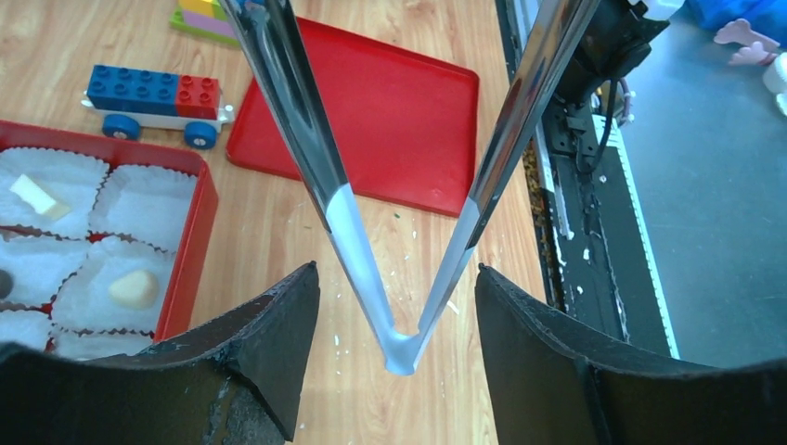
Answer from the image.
**Is the statement 'the toy car at (x=140, y=97) is to the right of the gripper, as the camera sees it' false or true?**
false

**Moving the toy car at (x=140, y=97) away from the photo's centre by pushing: which side is the pusher on, left or right?**
right

